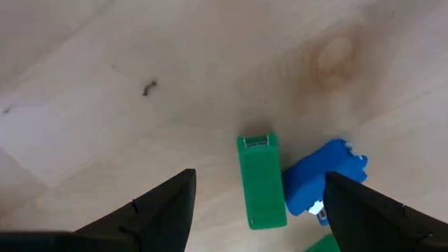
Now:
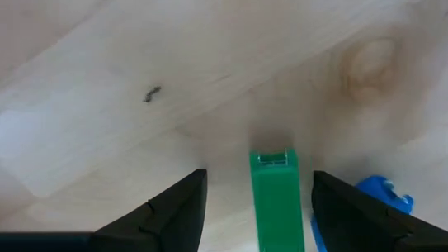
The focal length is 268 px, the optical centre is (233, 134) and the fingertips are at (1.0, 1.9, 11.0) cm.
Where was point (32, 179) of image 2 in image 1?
[41, 171]
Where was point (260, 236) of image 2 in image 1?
[249, 205]
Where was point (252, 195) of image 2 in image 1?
[240, 171]
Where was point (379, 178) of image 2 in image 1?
[341, 141]
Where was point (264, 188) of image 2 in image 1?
[250, 166]
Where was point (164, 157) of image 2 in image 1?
[162, 145]
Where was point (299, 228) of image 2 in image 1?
[280, 195]
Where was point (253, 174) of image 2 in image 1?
[240, 155]
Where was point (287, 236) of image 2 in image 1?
[271, 205]
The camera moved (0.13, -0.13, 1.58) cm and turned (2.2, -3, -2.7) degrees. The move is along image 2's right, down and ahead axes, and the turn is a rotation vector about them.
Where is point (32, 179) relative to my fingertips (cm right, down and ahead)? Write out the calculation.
In image 1: (41, 171)
Lens distortion: small
With the camera's turn undone = (41, 171) rotated by (-2.2, 3, 2.7) degrees = (59, 172)
Shift in x = 59 − 32 = 27 px
Pixels from centre = 59 − 233 = -174 px
Depth = (focal length × move right − pixels from centre × move ahead) ÷ shift = (268 × 0.13 − (-174) × 1.58) ÷ 27 = (34.84 − (-274.92)) ÷ 27 = 309.76 ÷ 27 = 11.5 cm
Right of the camera = (x − centre x) × depth ÷ focal length = (32 − 233) × 11.5 ÷ 268 = -8.6 cm
Down from the camera = (y − centre y) × depth ÷ focal length = (179 − 134) × 11.5 ÷ 268 = 1.9 cm
Offset = (right, down, depth) − fingertips = (-8.6, 1.9, 11.5) − (1.0, 1.9, 11.0) = (-9.6, 0.0, 0.5) cm
Would the fingertips close on that exact spot? no
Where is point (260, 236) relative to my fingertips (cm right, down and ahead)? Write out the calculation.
In image 1: (249, 205)
Lens distortion: small, but the parallax is too slight for a reliable depth
Estimated depth ≈ 9.6 cm
Right of the camera = (x − centre x) × depth ÷ focal length = (260 − 233) × 9.6 ÷ 268 = 1.0 cm
Down from the camera = (y − centre y) × depth ÷ focal length = (236 − 134) × 9.6 ÷ 268 = 3.7 cm
Offset = (right, down, depth) − fingertips = (1.0, 3.7, 9.6) − (1.0, 1.9, 11.0) = (0.0, 1.8, -1.4) cm
Would the fingertips close on that exact spot? maybe
